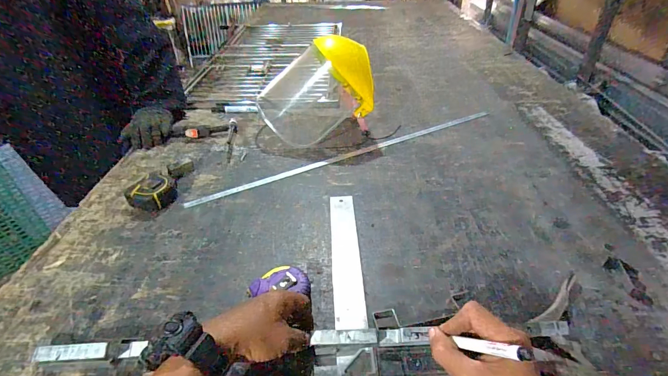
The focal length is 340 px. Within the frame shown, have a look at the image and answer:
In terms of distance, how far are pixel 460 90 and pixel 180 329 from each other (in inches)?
39.81

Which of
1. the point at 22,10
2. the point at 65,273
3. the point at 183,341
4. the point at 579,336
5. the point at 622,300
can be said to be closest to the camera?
the point at 183,341

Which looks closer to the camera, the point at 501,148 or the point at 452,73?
the point at 501,148

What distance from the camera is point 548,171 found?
28.45 inches

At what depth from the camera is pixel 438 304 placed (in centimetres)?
47.7

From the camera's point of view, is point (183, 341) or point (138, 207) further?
point (138, 207)

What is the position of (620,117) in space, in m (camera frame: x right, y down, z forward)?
(1.051, -0.260, 1.263)

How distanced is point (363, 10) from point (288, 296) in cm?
200.0

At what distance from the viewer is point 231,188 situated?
0.697 metres

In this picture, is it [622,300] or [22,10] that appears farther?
[22,10]

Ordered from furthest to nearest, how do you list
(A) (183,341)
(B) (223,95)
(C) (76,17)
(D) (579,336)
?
(B) (223,95), (C) (76,17), (D) (579,336), (A) (183,341)

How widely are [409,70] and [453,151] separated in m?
0.523

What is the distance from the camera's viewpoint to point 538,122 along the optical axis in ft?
2.936

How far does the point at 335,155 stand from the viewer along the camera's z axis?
0.785 m

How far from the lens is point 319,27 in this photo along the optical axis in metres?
1.615

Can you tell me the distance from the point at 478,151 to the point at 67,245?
2.709 feet

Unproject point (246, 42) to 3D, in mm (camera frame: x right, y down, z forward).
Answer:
(-389, -645, 1529)

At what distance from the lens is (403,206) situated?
64.7cm

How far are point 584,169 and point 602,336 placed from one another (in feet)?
1.362

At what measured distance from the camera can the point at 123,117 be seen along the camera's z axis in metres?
0.799

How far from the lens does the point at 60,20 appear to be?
667 mm

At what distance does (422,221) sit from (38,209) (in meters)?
1.816

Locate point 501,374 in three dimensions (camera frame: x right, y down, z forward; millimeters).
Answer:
(150, 167, 308)
